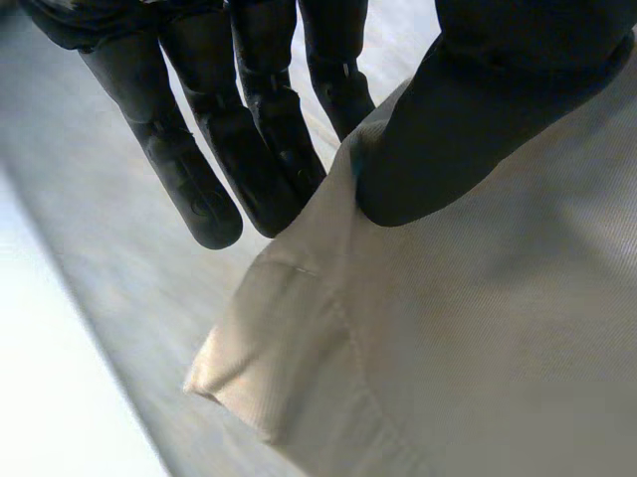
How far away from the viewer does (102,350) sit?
2.368ft

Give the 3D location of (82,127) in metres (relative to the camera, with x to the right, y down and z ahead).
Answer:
(-0.488, -0.235, 0.796)

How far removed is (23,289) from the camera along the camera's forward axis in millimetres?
713

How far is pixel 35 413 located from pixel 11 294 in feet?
0.730

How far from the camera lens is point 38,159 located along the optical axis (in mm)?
821

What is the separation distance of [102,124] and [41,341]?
1.399ft

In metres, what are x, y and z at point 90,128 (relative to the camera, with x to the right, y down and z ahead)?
(-0.467, -0.231, 0.789)

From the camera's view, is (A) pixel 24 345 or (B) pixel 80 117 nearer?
(A) pixel 24 345

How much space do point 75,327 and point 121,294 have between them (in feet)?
0.367

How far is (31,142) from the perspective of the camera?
0.832 meters

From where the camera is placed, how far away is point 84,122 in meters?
0.796

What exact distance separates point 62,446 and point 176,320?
24.7 cm

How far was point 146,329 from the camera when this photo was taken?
0.698m

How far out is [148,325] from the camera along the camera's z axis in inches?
27.48

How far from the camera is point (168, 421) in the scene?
66.1 cm

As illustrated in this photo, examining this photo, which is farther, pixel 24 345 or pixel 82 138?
pixel 82 138

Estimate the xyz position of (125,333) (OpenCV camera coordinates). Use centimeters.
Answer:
(-35.4, 16.8, 71.1)

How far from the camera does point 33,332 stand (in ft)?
2.227

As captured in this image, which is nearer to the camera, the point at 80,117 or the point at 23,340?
the point at 23,340

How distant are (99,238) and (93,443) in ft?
1.189

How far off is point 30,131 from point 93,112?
0.171 metres
